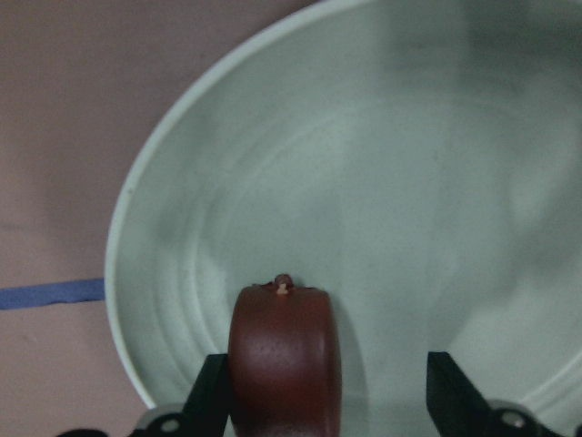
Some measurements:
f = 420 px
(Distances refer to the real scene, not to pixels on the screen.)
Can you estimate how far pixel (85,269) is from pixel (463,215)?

5.4 inches.

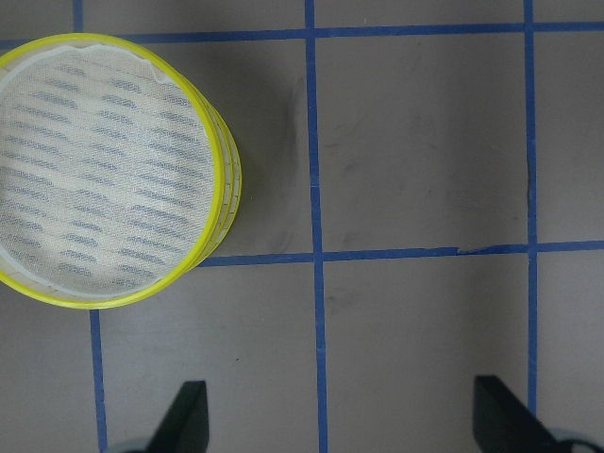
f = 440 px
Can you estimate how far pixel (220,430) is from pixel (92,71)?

15.2 inches.

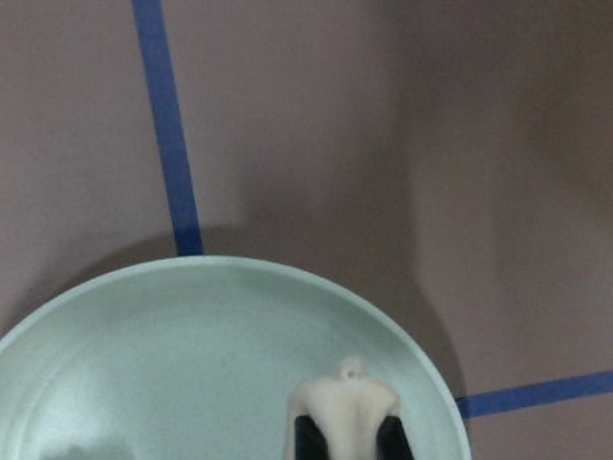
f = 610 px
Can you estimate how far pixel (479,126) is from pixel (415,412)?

4.5 inches.

